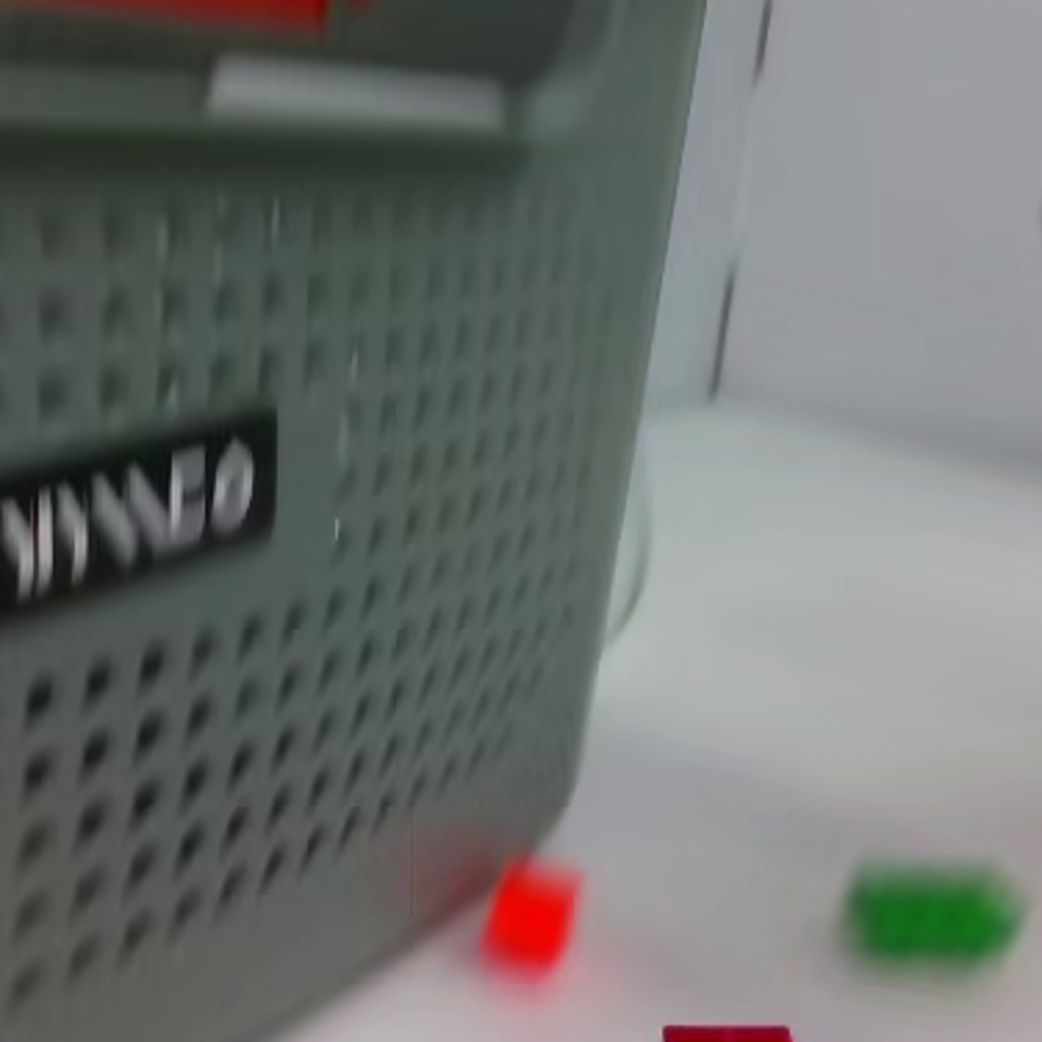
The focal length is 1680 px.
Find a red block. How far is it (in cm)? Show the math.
Location: (527, 926)
Edges: (519, 963), (543, 868)
Size in the image = sqrt((543 - 519)^2 + (963 - 868)^2) = 98 px
Real size: about 1.9 cm
Distance = focal length * real size / size in the image = 1680 * 1.9 / 98 = 32.6 cm
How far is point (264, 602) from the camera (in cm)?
26.3
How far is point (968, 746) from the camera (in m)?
0.463
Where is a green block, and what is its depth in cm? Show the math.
Location: (910, 913)
Edges: (846, 914), (1023, 914)
Size in the image = 1023 - 846 = 177 px
Real size: about 3.6 cm
Distance = focal length * real size / size in the image = 1680 * 3.6 / 177 = 34.2 cm
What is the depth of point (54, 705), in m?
0.233
